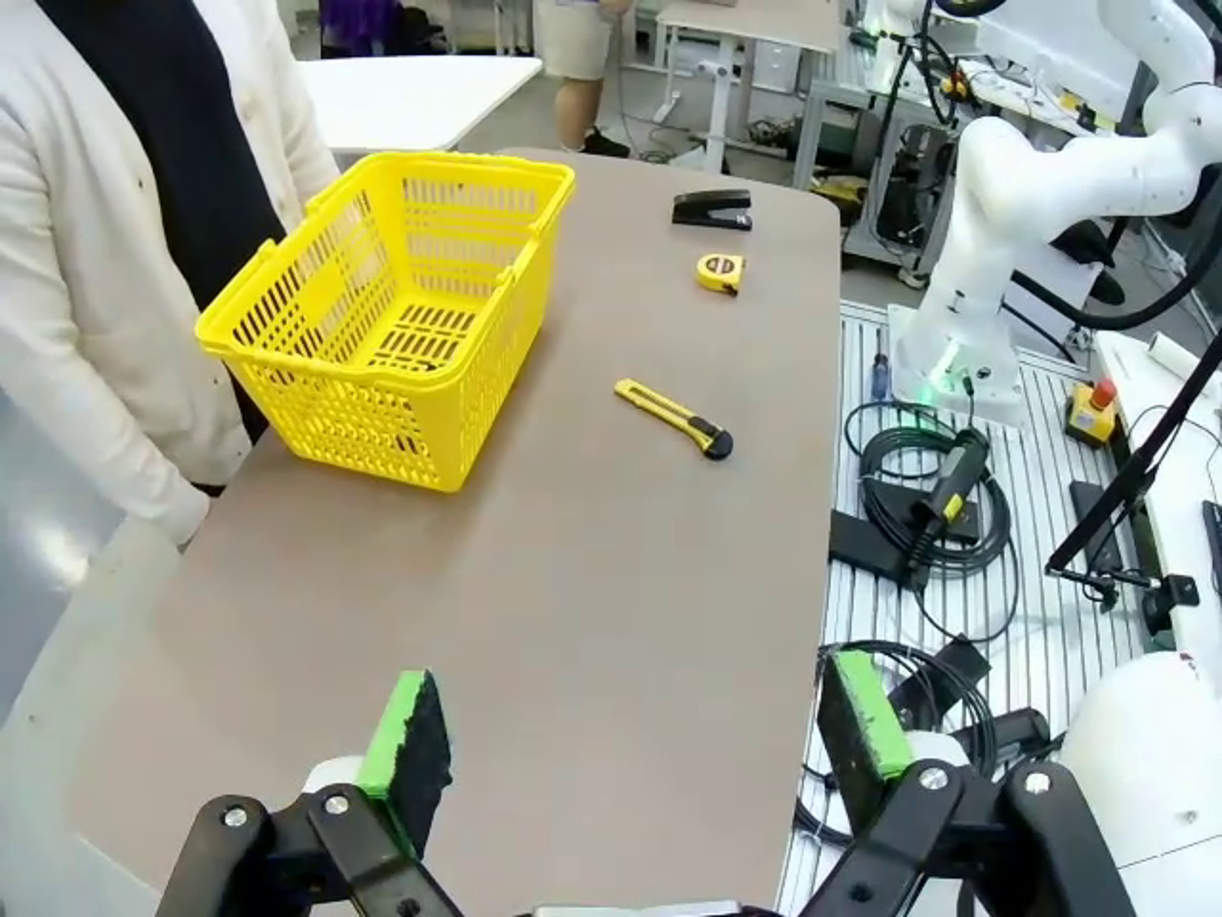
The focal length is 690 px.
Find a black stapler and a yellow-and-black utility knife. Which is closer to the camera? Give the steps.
Black stapler: at (701, 209), depth ≈ 95.9 cm
Yellow-and-black utility knife: at (715, 440), depth ≈ 68.9 cm
Depths: 68.9 < 95.9
Answer: yellow-and-black utility knife
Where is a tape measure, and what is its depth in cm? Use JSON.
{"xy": [718, 272], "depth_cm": 86.1}
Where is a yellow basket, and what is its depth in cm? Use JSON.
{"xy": [379, 329], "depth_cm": 78.2}
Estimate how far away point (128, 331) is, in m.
0.553
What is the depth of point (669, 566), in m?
0.610
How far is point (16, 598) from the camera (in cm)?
145.7
